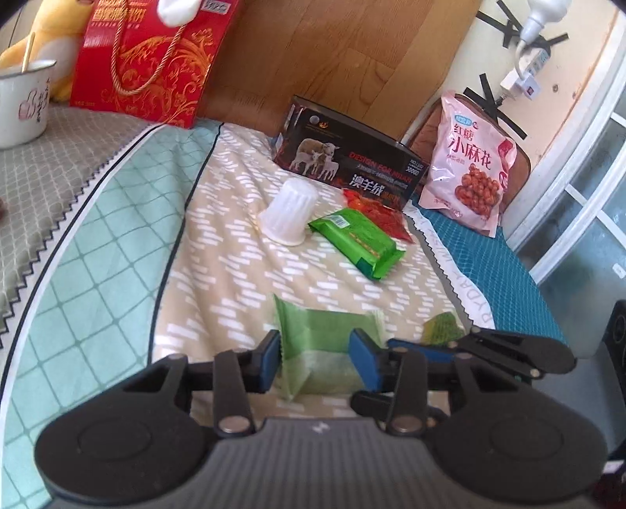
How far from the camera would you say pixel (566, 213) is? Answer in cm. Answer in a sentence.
The distance between the lens and pixel (566, 213) is 54.1 centimeters.
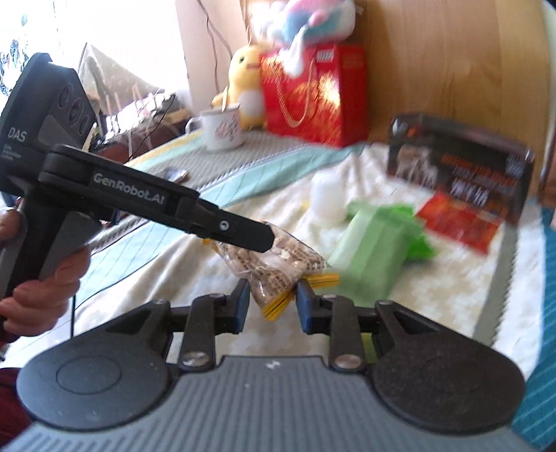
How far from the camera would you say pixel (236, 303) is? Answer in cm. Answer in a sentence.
The distance between the lens and pixel (236, 303) is 9.8 centimeters.
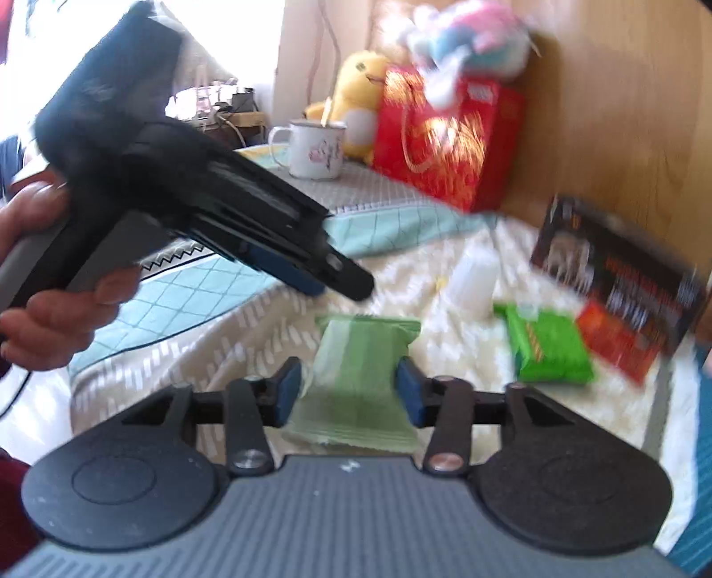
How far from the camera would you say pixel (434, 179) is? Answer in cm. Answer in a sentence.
The distance between the lens and pixel (434, 179) is 44.4 centimeters.
